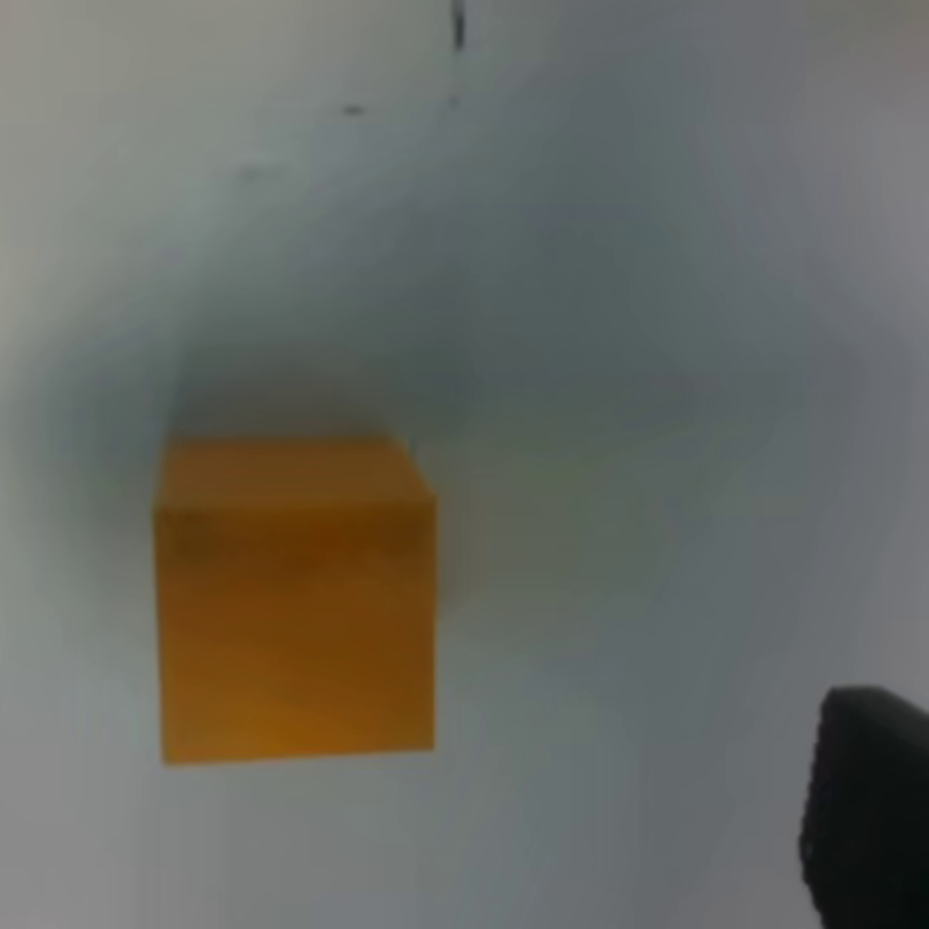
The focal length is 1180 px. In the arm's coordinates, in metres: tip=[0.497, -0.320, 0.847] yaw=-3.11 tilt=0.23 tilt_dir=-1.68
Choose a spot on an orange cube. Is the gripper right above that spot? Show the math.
Orange cube: at (295, 546)
Spot straight below the gripper: (310, 625)
Offset right in the image: about -0.002 m
Offset up in the image: about 0.011 m
Image right, in the arm's axes = (cos(yaw), sin(yaw)) = (cos(-3.11), sin(-3.11)) = (-1.000, -0.032)
Image up, in the arm's axes = (-sin(yaw), cos(yaw)) = (0.032, -1.000)
Move = offset right * image right + offset up * image up = -0.002 * (-1.000, -0.032) + 0.011 * (0.032, -1.000) = (0.002, -0.011) m
New position = tip + move = (0.497, -0.320) + (0.002, -0.011) = (0.499, -0.331) m
Distance to move = sqrt(0.002^2 + (-0.011)^2) = 0.011 m
Lined up (within 0.02 m)? 0.011 < 0.02, so yes
